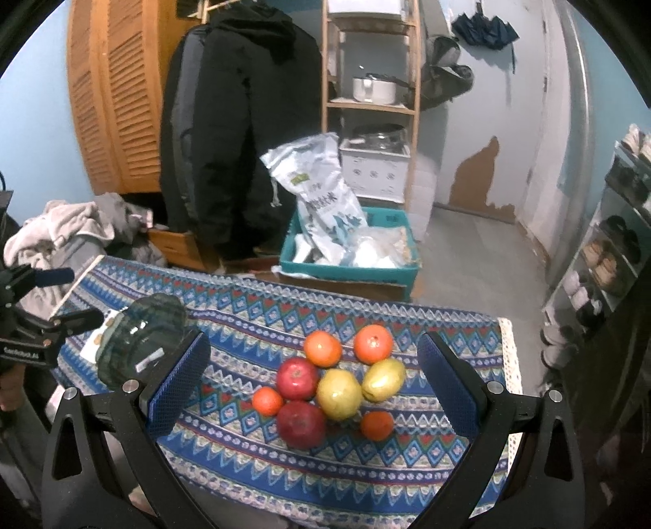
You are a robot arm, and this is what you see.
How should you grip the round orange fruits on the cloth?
Gently, to avoid bruising them.
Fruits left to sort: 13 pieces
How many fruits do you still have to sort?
13 pieces
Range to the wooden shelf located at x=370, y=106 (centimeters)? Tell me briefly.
I'd say 64.9 centimetres.
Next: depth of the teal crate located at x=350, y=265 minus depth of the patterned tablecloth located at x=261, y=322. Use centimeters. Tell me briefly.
17.0 centimetres more distance.
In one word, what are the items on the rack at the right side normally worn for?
Walking
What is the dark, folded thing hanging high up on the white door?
It is a folded umbrella.
